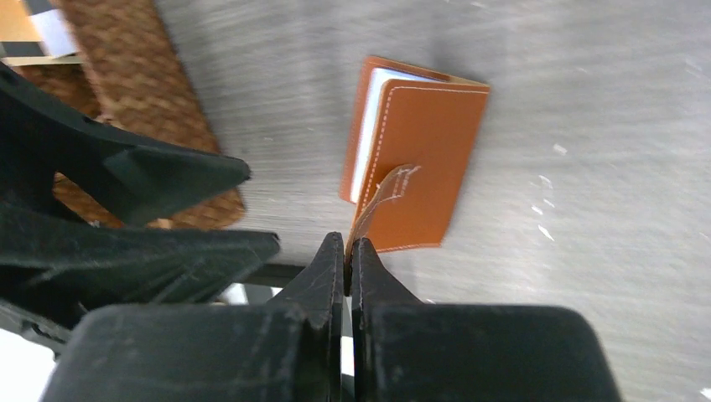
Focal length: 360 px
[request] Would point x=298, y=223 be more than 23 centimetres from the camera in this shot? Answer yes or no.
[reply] yes
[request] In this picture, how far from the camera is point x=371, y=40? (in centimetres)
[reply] Looks like 23.1 centimetres.
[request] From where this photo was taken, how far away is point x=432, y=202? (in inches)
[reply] Around 8.6 inches.
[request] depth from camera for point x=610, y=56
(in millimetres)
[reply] About 178 millimetres.
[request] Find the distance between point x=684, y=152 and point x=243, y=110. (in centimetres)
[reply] 28.7 centimetres or so.
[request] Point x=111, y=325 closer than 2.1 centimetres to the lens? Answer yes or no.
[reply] no
